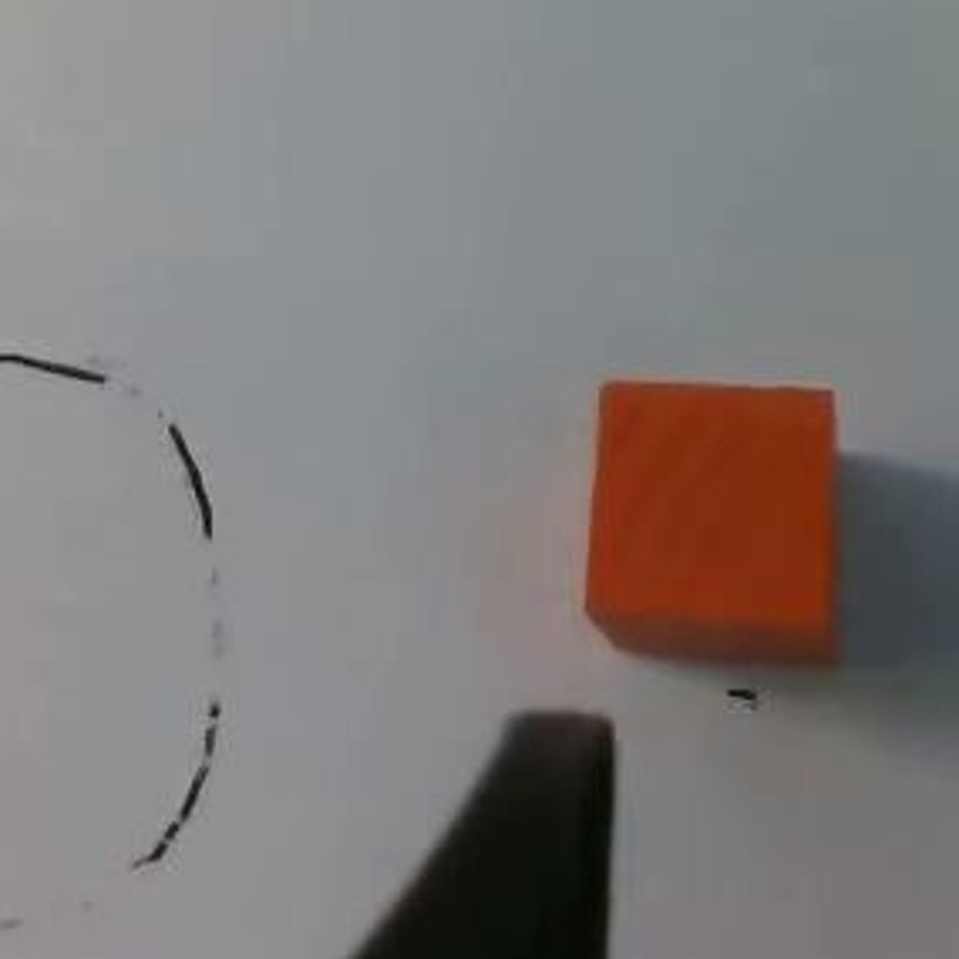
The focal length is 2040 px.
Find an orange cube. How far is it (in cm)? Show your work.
Position in the image: (715, 540)
Edge pixels: (592, 518), (831, 527)
Size in the image = sqrt((831 - 592)^2 + (527 - 518)^2) = 239 px
Actual size: about 4.7 cm
Distance from the camera = focal length * actual size / size in the image = 2040 * 4.7 / 239 = 40.1 cm
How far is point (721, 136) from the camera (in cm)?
49.5
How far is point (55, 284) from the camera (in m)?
0.50
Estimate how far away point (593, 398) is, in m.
0.47
